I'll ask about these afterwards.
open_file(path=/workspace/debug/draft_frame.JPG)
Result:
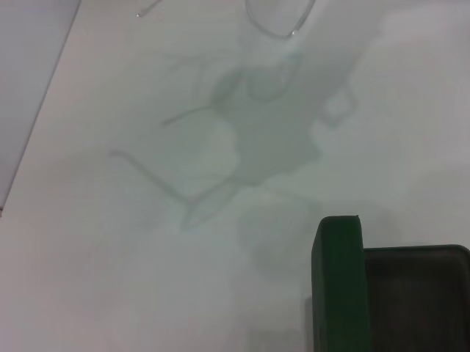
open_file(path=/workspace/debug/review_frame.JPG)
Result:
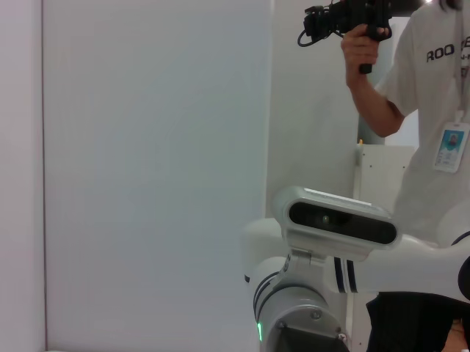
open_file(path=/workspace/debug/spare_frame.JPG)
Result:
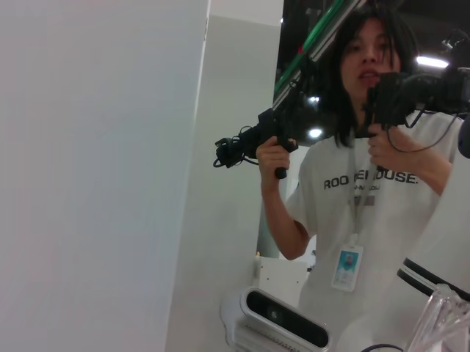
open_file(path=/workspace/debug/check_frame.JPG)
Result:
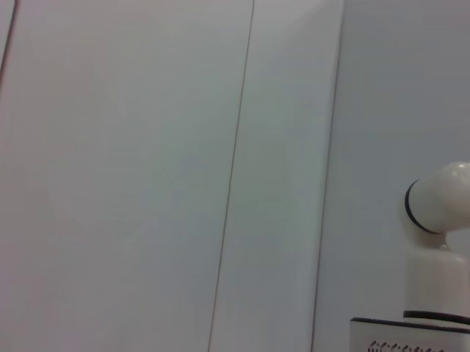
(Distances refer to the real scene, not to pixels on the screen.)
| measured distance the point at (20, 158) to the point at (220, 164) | 331 mm |
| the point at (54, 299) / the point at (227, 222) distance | 315 mm |
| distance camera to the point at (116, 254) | 557 mm |
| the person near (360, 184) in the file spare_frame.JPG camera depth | 942 mm |
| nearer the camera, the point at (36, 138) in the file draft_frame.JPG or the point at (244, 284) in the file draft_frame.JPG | the point at (244, 284) in the file draft_frame.JPG |
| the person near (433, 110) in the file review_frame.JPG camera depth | 906 mm |
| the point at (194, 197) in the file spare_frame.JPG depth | 1807 mm |
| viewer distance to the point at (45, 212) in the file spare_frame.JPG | 706 mm |
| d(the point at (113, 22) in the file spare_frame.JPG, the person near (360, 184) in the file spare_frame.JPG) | 575 mm |
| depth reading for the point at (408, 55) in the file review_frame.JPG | 979 mm |
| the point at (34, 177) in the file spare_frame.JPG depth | 711 mm |
